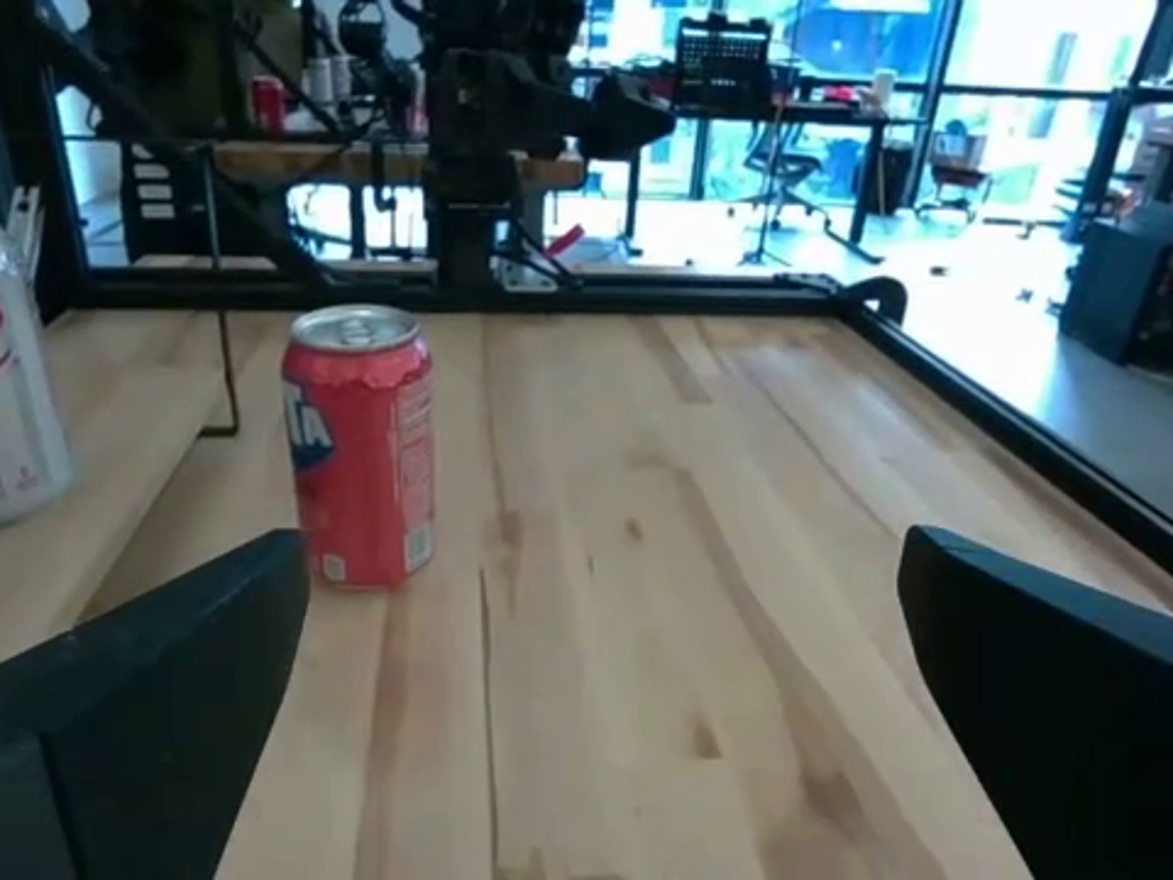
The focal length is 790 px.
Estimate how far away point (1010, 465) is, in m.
0.526
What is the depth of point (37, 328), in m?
0.331
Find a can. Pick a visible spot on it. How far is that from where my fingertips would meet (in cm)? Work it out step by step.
Where the fingertips would meet: pixel (613, 576), depth ≈ 10.9 cm
Can: pixel (360, 446), depth ≈ 33.5 cm
Forward = object depth − fingertip depth = 33.5 − 10.9 = 22.6 cm
Right of the fingertips ≈ -8.5 cm
Down from the fingertips ≈ -1.7 cm
Total distance = √(forward² + right² + down²) = √(22.6² + (-8.5)² + (-1.7)²) = 24.2 cm
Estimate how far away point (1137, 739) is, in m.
0.069
